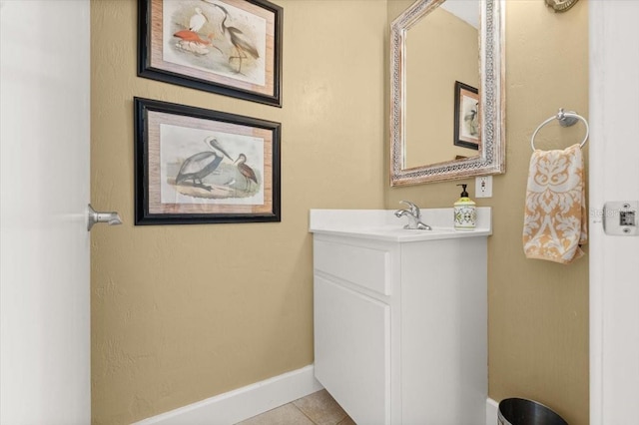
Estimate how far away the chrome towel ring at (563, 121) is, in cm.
101.1
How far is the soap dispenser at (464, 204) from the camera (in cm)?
127.2
